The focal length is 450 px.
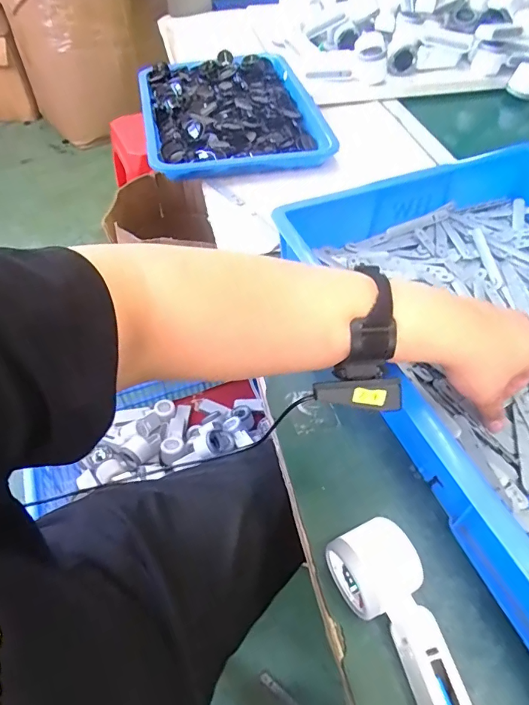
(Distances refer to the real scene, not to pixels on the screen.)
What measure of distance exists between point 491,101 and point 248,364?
1.029 meters

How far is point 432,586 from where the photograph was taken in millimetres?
373

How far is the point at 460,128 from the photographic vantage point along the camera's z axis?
3.481 ft

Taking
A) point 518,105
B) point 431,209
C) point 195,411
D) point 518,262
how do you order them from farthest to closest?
1. point 195,411
2. point 518,105
3. point 431,209
4. point 518,262

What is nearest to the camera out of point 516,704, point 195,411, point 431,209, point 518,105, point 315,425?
point 516,704

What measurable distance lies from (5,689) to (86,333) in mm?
175

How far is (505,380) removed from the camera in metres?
0.385

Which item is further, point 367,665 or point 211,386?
point 211,386

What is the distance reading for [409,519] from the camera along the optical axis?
1.331 feet

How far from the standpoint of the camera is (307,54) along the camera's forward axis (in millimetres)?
1048

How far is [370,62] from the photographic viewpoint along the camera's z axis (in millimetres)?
929

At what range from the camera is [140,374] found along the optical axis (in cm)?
32.5

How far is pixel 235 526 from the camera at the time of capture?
1.688 feet

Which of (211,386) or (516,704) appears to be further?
(211,386)

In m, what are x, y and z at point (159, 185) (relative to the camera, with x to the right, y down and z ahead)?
(-0.312, -0.497, 1.338)

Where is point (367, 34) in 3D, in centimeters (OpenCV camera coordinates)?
(21.5, -66.3, 93.8)

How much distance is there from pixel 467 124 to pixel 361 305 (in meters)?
0.953

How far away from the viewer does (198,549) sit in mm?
499

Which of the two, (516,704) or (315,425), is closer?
(516,704)

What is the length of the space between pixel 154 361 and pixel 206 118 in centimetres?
70.3

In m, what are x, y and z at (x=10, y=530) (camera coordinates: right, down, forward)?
(-0.149, 0.105, 0.265)

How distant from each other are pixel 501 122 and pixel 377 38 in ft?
1.149

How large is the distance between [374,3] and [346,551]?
117.4 cm
